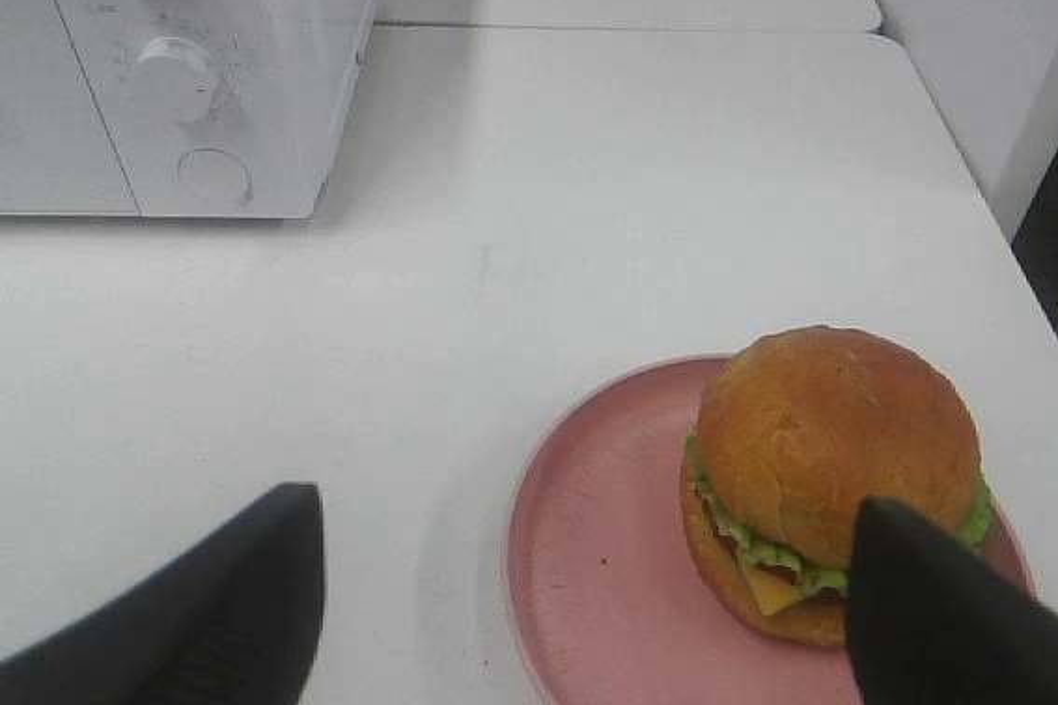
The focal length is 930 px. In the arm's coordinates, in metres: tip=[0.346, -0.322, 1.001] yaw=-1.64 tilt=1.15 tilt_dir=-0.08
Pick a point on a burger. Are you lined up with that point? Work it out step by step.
Burger: at (833, 480)
Going straight down, the gripper lands: below the picture
Offset right in the picture ≈ 0.089 m
Offset up in the picture ≈ 0.117 m
Picture right, in the arm's axes = (cos(yaw), sin(yaw)) = (cos(-1.64), sin(-1.64)) = (-0.069, -0.998)
Picture up, in the arm's axes = (-sin(yaw), cos(yaw)) = (0.998, -0.069)
Move = offset right · picture right + offset up · picture up = 0.089 · (-0.069, -0.998) + 0.117 · (0.998, -0.069) = (0.111, -0.097) m
Goal = tip + move = (0.346, -0.322) + (0.111, -0.097) = (0.457, -0.419) m
Distance to move = √(0.111² + (-0.097)²) = 0.147 m
Lined up (within 0.02 m)? 0.147 ≥ 0.02, so no
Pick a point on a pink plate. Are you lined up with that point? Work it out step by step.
Pink plate: at (599, 590)
Going straight down, the gripper lands: below the picture
Offset right in the picture ≈ 0.016 m
Offset up in the picture ≈ 0.122 m
Picture right, in the arm's axes = (cos(yaw), sin(yaw)) = (cos(-1.64), sin(-1.64)) = (-0.069, -0.998)
Picture up, in the arm's axes = (-sin(yaw), cos(yaw)) = (0.998, -0.069)
Move = offset right · picture right + offset up · picture up = 0.016 · (-0.069, -0.998) + 0.122 · (0.998, -0.069) = (0.121, -0.024) m
Goal = tip + move = (0.346, -0.322) + (0.121, -0.024) = (0.467, -0.346) m
Distance to move = √(0.121² + (-0.024)²) = 0.123 m
Lined up (within 0.02 m)? 0.123 ≥ 0.02, so no
